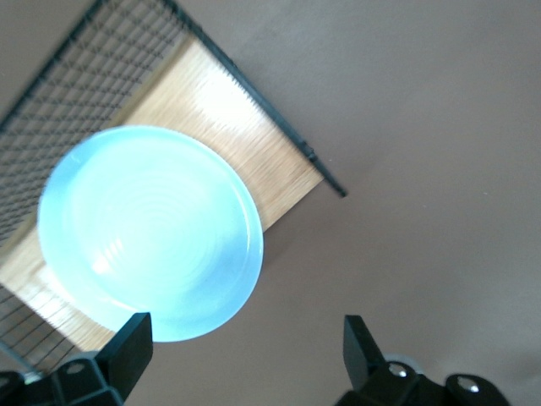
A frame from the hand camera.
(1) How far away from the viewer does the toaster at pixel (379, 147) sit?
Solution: There isn't a toaster in this view.
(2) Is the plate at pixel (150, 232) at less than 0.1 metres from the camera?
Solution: No.
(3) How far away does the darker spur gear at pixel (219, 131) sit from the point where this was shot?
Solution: I don't see any darker spur gear in this image.
